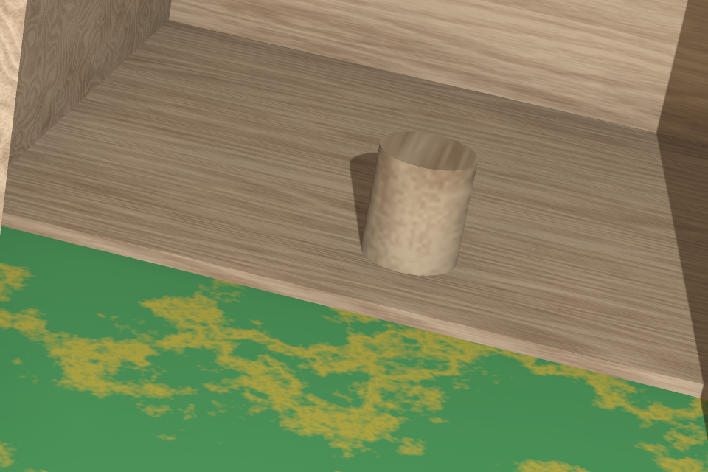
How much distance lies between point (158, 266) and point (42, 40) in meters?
0.12

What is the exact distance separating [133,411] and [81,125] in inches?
10.10

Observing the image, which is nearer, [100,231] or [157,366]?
[157,366]

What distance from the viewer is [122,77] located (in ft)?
3.49

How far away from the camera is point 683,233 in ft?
3.28

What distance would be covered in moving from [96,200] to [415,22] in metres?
0.27

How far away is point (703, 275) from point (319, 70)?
25.9 cm

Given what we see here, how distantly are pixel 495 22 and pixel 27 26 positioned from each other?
0.29 metres

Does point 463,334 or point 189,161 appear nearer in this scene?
point 463,334

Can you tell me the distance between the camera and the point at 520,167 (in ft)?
3.42

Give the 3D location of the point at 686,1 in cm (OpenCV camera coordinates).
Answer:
(16.7, -11.8, 109.4)

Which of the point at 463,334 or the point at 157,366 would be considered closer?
the point at 157,366

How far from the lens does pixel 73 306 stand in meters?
0.84

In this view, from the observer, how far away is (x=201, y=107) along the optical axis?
41.11 inches

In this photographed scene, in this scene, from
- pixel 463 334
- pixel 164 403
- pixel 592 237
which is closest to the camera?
pixel 164 403

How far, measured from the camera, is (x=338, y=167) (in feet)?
3.29

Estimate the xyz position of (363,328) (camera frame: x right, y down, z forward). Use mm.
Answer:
(4, 37, 864)

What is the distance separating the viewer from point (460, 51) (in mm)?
1128

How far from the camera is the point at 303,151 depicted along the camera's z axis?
3.325ft

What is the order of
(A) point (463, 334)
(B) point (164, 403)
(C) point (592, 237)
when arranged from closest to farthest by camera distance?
1. (B) point (164, 403)
2. (A) point (463, 334)
3. (C) point (592, 237)

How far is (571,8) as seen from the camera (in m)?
1.11

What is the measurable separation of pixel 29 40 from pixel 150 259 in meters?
0.11

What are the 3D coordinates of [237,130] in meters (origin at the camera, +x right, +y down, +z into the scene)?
(-0.055, -0.049, 1.023)
